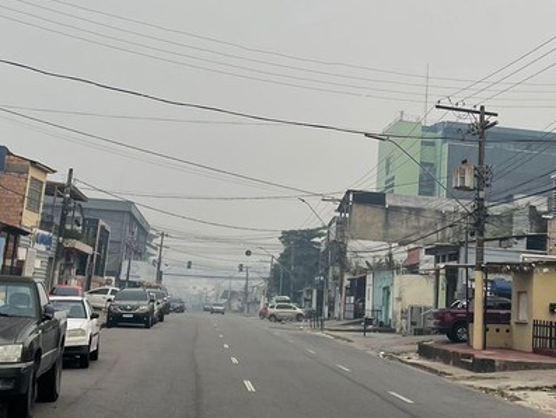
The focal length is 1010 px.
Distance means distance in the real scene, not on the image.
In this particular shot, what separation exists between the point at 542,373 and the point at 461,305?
45.3 feet

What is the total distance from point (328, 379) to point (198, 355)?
5545 millimetres

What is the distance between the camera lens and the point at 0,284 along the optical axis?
13.7 metres

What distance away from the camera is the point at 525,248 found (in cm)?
5448

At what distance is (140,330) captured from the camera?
1650 inches

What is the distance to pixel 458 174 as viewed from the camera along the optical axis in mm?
52923

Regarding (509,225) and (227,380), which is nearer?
(227,380)

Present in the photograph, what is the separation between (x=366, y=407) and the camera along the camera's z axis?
1722 cm

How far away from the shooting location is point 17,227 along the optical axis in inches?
2066

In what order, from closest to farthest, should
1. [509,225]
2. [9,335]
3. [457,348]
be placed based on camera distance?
[9,335], [457,348], [509,225]

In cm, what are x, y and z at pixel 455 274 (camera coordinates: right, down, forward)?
(961, 344, 5532)

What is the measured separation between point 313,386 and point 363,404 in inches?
119

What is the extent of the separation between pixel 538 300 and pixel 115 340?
48.1 feet

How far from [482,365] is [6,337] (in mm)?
20118

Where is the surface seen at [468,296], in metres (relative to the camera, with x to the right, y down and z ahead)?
(8.47, 3.82, 45.63)

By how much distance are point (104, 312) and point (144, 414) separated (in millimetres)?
29475

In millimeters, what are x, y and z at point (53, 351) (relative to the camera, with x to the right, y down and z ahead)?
(-3145, 1967, 14675)

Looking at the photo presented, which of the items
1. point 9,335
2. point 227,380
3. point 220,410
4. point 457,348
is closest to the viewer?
point 9,335

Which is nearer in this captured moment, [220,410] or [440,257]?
[220,410]

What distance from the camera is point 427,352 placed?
36.6 metres

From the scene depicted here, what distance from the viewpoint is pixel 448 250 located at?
2221 inches

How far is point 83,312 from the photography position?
2226cm
